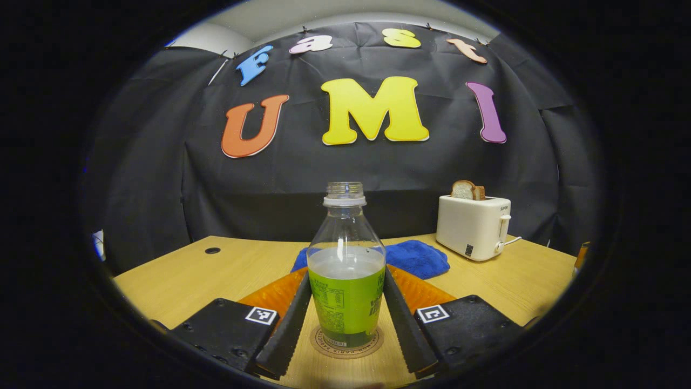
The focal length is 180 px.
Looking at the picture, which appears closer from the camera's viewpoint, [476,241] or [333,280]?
[333,280]

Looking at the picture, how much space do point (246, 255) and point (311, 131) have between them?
0.444 m

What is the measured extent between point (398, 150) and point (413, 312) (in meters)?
0.451

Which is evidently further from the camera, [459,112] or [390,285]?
[459,112]

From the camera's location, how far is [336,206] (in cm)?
11.3

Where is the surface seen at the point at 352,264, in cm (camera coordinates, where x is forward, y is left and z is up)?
(10.2, -0.4, -4.9)

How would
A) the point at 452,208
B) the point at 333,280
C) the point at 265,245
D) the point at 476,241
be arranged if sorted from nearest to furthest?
the point at 333,280
the point at 476,241
the point at 452,208
the point at 265,245

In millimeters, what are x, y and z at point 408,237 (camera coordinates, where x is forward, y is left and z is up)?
(479, -193, -142)

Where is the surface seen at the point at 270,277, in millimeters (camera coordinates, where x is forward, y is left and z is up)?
(282, 150, -182)

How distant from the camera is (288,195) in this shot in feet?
1.573

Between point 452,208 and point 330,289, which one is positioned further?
point 452,208

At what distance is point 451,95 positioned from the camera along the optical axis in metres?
0.420

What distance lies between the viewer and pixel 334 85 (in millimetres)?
454

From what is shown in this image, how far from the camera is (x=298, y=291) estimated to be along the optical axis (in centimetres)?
9.8

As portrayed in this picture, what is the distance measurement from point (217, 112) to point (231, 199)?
1.506 feet

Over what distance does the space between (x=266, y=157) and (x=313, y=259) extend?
475 mm

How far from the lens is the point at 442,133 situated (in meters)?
0.430

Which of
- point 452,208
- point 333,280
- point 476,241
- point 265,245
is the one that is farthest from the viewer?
point 265,245

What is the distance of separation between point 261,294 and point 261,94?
730mm

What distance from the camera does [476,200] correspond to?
12.91 inches

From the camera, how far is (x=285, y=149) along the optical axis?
48.0 centimetres

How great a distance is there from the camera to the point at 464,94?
407 mm

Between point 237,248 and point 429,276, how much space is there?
50.4cm
